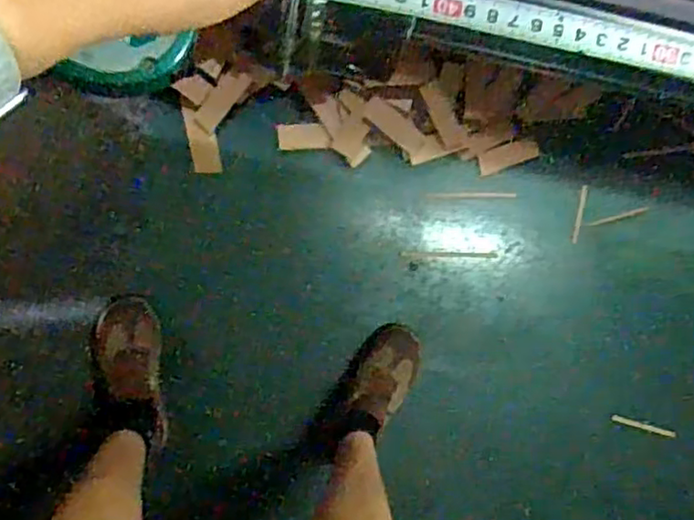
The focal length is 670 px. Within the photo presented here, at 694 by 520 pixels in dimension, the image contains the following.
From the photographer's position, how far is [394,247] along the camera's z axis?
112.0 centimetres

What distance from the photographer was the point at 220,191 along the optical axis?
1117 millimetres

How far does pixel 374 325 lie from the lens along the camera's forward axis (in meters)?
1.123

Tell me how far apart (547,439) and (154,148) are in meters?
0.764

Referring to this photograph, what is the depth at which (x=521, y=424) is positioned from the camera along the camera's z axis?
1.077 m

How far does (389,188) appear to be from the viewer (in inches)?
44.80

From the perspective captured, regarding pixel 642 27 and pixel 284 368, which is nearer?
pixel 642 27

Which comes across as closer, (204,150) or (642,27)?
(642,27)

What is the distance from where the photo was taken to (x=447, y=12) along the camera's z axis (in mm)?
286

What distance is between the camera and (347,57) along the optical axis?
1066 mm

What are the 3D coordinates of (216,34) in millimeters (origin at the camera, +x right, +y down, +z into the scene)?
(-198, -344, 1032)

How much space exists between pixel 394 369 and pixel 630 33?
2.818 feet

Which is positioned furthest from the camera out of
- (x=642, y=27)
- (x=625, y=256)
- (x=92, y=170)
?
(x=625, y=256)

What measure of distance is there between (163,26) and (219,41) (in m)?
0.876

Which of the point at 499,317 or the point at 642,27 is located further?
the point at 499,317

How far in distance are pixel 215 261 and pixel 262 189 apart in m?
0.143

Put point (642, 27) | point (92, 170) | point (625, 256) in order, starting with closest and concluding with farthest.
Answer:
point (642, 27) < point (92, 170) < point (625, 256)

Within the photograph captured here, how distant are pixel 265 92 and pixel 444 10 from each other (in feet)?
2.737

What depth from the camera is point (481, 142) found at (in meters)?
1.126

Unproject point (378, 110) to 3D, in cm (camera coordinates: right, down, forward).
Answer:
(5.1, -24.1, 108.9)

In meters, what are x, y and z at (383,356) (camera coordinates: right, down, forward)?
(0.060, 0.159, 1.111)

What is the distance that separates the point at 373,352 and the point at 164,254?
37.8 centimetres

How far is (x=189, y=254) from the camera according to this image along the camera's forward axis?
1.117m
